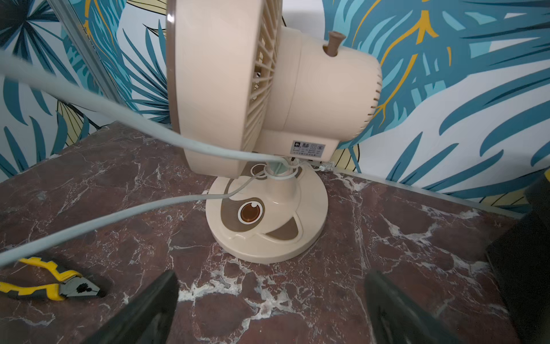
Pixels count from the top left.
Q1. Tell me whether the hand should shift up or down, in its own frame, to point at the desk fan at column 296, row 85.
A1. Shift up.

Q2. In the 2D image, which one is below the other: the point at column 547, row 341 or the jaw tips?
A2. The point at column 547, row 341 appears below the jaw tips in the 2D image.

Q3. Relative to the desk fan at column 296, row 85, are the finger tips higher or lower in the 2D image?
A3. In the 2D image, the finger tips appear lower than the desk fan at column 296, row 85.

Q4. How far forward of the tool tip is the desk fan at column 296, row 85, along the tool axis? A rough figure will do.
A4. About 13cm, forward only.

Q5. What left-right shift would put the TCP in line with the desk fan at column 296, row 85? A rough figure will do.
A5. Something like 2cm to the right.

